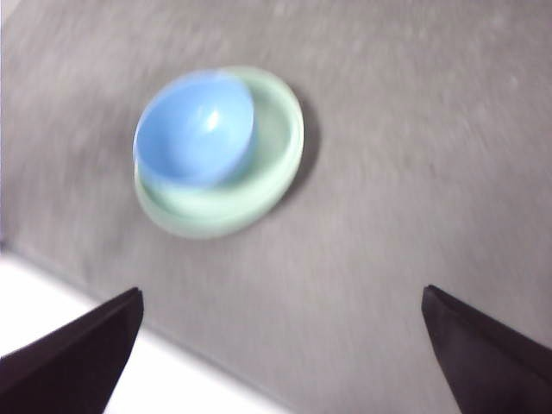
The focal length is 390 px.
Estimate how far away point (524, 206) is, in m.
0.333
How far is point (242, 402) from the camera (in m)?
0.346
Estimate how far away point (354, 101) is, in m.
0.417
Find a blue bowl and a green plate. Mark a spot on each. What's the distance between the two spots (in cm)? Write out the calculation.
Blue bowl: pixel (194, 129), depth: about 45.0 cm
Green plate: pixel (213, 211), depth: about 41.9 cm
Gap across the image: about 9.8 cm
Depth gap = 45.0 - 41.9 = 3.1 cm
Total distance = sqrt(gap across the image^2 + depth gap^2) = sqrt(9.8^2 + 3.1^2) = 10.3 cm
